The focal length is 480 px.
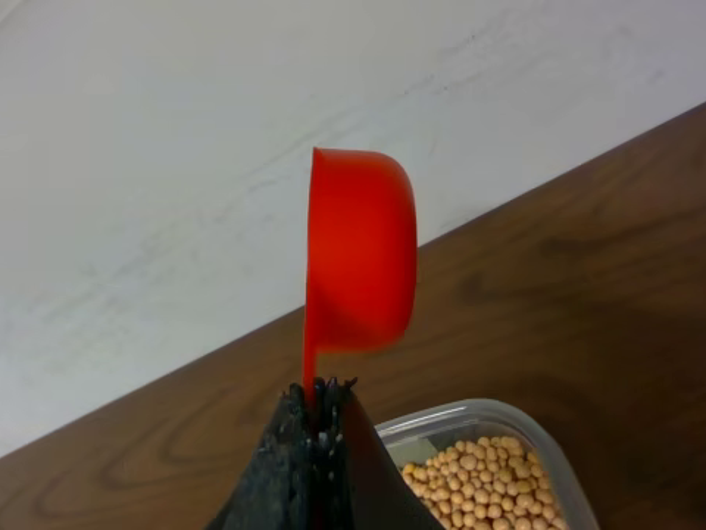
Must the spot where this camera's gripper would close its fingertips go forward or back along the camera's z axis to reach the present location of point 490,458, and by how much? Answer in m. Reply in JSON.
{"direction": "forward", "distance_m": 0.161}

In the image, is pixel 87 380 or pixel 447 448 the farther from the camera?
pixel 87 380

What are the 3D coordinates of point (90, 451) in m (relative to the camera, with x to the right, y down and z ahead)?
(-0.311, 0.221, 0.536)

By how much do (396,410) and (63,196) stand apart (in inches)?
13.43

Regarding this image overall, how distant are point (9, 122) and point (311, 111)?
0.25m

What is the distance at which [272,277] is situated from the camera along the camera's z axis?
486mm

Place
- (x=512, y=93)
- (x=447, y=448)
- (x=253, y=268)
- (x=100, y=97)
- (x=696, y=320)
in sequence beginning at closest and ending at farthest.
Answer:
(x=447, y=448)
(x=696, y=320)
(x=100, y=97)
(x=512, y=93)
(x=253, y=268)

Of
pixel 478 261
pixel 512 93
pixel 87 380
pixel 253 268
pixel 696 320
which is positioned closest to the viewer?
pixel 696 320

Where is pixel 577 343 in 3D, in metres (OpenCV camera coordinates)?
(0.150, 0.053, 0.337)

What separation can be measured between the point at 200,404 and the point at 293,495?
0.47 meters

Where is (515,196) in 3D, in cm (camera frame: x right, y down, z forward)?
(15.1, -6.4, 46.4)

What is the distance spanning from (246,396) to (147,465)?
12.8cm

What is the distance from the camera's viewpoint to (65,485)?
0.52 metres

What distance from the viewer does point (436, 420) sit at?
0.27 meters

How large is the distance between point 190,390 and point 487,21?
45.1cm

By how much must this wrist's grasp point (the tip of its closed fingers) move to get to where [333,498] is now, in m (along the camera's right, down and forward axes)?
(0.007, -0.003, -0.031)

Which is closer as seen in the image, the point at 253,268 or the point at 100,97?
the point at 100,97

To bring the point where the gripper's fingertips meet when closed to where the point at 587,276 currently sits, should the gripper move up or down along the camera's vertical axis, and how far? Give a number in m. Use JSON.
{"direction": "up", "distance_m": 0.026}

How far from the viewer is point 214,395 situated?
48.9cm

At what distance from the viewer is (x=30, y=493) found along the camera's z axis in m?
0.54

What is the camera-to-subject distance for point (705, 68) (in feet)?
1.35

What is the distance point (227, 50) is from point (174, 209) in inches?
5.92

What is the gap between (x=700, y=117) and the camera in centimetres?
42.0

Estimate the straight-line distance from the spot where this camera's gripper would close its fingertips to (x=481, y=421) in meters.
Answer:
0.19

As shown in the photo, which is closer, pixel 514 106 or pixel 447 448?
pixel 447 448

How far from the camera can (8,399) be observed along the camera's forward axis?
0.56m

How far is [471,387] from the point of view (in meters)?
0.35
